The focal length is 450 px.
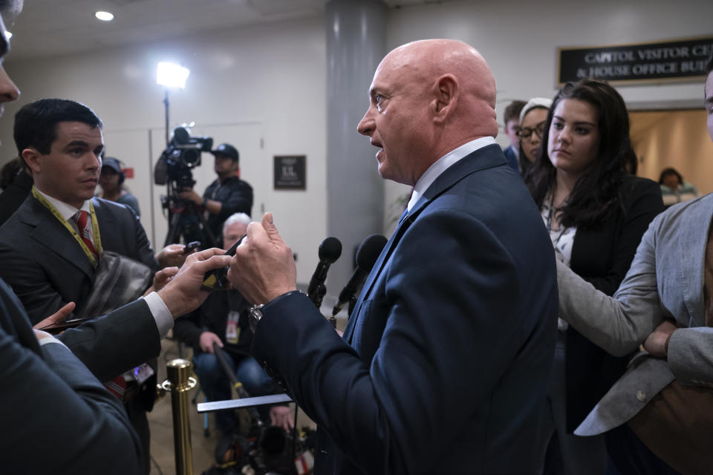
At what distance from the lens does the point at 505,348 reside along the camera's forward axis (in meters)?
0.68

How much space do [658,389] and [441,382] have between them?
0.77 m

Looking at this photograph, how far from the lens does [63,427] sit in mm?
514

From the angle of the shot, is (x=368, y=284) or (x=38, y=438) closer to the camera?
(x=38, y=438)

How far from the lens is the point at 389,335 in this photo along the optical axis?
0.67 metres

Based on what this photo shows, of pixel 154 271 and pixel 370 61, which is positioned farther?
pixel 370 61

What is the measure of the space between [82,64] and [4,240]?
6.54 meters

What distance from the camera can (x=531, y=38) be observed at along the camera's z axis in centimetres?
440

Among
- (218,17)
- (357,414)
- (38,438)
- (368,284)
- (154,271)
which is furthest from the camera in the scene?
(218,17)

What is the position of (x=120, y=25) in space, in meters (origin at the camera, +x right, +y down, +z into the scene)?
(-2.85, -2.56, 5.43)

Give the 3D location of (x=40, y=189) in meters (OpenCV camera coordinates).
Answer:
(-1.04, -0.16, 1.48)

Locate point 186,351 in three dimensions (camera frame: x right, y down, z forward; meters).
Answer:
(-1.50, 1.01, 3.96)

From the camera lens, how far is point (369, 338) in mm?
791

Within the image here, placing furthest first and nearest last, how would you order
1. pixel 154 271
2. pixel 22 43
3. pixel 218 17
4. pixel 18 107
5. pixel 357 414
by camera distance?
1. pixel 18 107
2. pixel 22 43
3. pixel 218 17
4. pixel 154 271
5. pixel 357 414

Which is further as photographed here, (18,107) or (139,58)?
(18,107)

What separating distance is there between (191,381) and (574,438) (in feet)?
3.92

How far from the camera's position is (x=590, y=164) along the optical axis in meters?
1.60

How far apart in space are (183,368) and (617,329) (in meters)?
1.16

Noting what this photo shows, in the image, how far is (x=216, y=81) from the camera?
568 cm

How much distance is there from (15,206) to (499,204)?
73.8 inches

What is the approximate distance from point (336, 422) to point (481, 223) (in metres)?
0.37

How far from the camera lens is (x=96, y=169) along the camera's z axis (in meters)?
1.54

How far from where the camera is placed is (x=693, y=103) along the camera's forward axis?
4.02 meters
